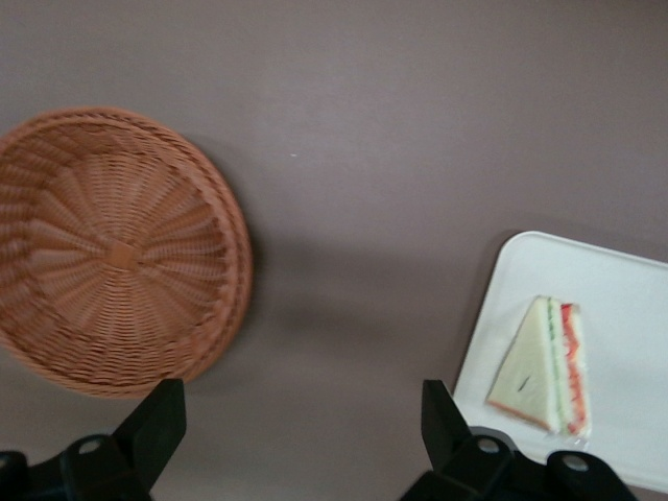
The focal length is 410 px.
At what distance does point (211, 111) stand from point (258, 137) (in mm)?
55

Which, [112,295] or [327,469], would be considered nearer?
[112,295]

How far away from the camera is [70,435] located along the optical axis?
1.622 feet

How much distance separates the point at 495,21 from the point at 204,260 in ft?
1.27

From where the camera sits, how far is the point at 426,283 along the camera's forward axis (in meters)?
0.45

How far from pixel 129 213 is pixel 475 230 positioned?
372 millimetres

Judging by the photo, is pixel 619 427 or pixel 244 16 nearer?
pixel 244 16

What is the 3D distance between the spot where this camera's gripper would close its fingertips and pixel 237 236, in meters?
0.25

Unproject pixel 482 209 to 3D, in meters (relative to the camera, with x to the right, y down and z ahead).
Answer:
(0.157, -0.050, 0.435)

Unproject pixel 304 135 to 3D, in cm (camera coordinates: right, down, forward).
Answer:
(-3.4, -12.6, 42.3)

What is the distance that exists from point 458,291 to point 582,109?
8.97 inches

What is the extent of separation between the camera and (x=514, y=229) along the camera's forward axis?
43.9 cm

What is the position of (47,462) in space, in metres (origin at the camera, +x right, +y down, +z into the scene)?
(-0.077, 0.055, 0.107)

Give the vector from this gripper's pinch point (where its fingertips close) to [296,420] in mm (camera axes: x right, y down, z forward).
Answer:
(-36, 145, 322)

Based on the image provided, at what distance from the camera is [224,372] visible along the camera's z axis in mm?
474

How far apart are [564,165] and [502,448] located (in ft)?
1.33

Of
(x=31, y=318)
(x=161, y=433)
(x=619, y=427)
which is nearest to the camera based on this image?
(x=161, y=433)

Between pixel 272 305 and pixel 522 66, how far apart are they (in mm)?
363

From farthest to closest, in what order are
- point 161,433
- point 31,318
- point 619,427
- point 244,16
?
1. point 619,427
2. point 31,318
3. point 244,16
4. point 161,433

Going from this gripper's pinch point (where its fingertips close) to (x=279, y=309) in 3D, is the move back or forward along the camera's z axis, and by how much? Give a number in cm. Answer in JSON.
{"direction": "forward", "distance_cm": 29.6}

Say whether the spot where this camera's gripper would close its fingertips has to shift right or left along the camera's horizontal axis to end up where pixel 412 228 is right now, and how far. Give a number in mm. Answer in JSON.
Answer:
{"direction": "right", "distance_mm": 95}

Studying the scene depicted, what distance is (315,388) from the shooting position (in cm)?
47.8

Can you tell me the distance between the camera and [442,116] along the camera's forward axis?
418mm

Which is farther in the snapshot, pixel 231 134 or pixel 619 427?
pixel 619 427

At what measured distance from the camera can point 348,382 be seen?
476mm

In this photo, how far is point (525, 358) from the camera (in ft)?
1.42

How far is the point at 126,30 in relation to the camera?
16.03 inches
